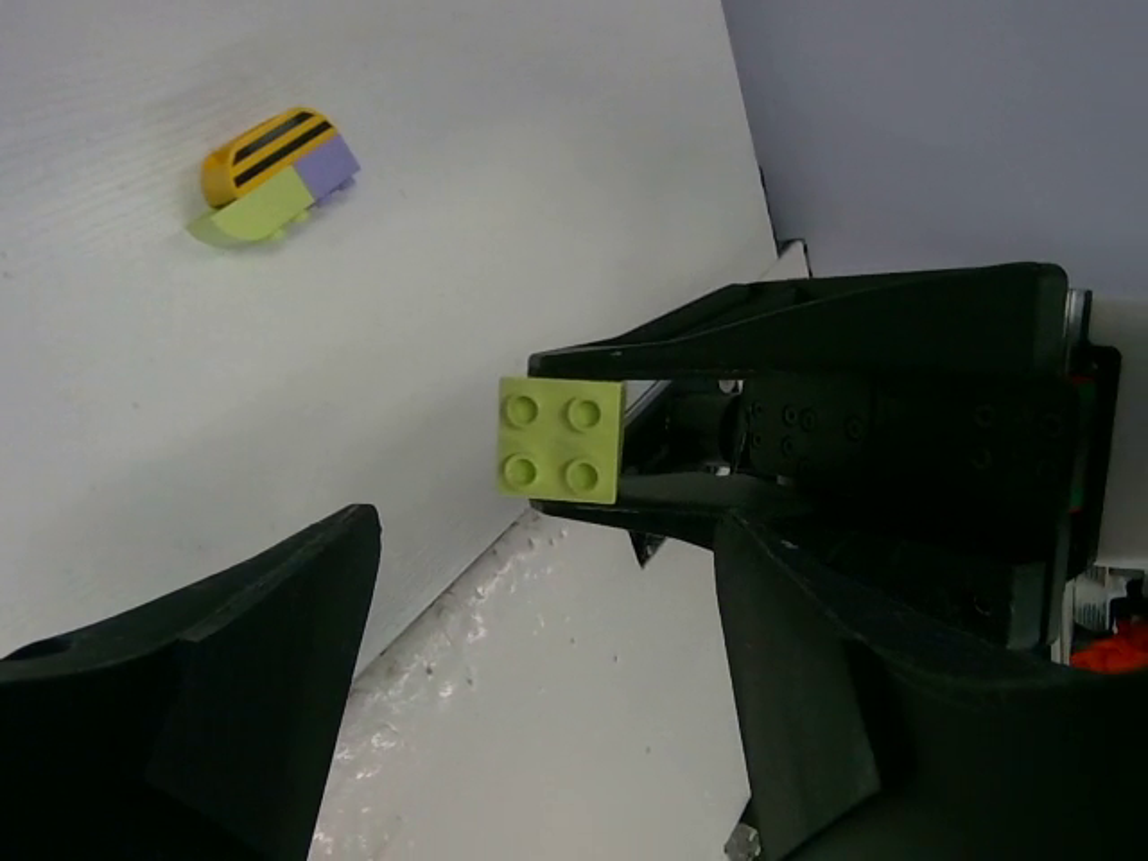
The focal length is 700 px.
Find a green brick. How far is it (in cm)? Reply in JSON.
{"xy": [560, 426], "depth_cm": 18.0}
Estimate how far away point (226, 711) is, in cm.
8.4
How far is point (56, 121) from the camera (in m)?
0.278
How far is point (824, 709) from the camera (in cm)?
8.4
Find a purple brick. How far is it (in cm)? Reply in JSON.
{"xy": [325, 169], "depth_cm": 33.1}
